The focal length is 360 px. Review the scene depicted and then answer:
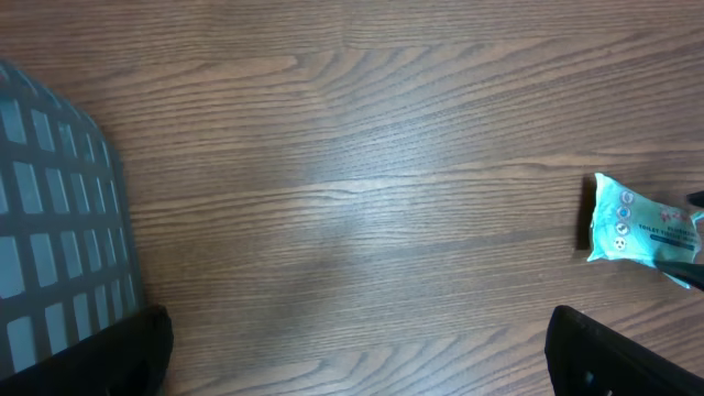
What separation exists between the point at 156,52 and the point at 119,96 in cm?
5.1

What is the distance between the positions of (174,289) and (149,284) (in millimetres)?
22

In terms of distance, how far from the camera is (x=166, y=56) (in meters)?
0.32

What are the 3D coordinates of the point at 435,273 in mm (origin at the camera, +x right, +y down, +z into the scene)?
(79, 71, 343)

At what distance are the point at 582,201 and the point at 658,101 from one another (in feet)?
0.46

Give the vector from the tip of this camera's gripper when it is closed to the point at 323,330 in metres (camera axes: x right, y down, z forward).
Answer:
(-0.026, 0.088, 0.235)

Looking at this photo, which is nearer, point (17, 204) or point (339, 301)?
point (17, 204)

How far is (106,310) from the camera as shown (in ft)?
0.76

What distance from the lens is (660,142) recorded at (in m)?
0.37

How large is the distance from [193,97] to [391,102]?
0.18m

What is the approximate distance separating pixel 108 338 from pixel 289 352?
0.28 m

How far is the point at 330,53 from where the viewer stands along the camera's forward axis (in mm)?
337

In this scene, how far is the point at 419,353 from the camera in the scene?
0.34m

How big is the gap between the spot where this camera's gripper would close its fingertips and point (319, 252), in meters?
0.24

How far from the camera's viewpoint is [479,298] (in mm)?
347

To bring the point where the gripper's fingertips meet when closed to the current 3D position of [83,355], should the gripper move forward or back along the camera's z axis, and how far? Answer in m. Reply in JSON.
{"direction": "back", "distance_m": 0.027}

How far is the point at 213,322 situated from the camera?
319 mm

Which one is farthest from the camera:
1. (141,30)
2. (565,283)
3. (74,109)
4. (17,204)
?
(565,283)

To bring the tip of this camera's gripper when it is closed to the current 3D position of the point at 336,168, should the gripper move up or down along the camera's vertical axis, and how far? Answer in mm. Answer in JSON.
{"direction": "up", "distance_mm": 62}

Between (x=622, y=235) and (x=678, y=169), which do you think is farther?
(x=678, y=169)

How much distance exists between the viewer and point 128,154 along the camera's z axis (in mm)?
315

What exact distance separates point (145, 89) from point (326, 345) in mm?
284

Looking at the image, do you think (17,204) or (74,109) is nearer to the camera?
(17,204)

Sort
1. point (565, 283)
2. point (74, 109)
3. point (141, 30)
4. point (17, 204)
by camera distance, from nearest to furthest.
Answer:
point (17, 204), point (74, 109), point (141, 30), point (565, 283)

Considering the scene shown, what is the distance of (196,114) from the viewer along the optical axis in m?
0.32

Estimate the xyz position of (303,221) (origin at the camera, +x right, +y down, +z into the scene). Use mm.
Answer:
(-46, 21, 330)

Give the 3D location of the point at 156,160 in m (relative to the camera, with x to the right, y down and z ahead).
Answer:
(-0.175, -0.035, 0.317)
